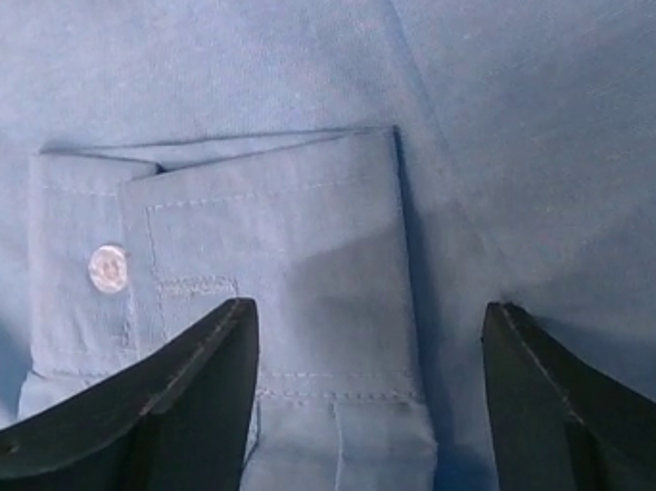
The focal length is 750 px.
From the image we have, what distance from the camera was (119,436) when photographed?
81 mm

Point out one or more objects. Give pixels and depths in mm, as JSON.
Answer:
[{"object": "buttoned cuff", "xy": [273, 233], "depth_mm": 163}]

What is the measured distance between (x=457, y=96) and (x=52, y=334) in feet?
0.41

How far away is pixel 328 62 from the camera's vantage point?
14.6cm

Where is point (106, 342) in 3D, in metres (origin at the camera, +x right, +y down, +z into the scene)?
(-0.054, 0.024, 0.188)

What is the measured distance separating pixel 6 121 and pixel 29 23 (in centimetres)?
2.9

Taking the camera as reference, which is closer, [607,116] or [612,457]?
[612,457]

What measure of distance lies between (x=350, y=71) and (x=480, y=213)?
0.04 m

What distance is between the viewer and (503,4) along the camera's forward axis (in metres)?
0.11

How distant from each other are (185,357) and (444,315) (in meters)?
0.06

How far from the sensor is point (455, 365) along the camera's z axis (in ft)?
0.49

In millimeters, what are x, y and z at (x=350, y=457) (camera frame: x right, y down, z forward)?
(5, 45, 160)

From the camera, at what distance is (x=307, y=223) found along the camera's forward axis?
15.8 cm

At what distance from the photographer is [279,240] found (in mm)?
162

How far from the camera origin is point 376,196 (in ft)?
0.48

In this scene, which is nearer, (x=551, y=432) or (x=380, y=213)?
(x=551, y=432)

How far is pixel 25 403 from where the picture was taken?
0.670ft
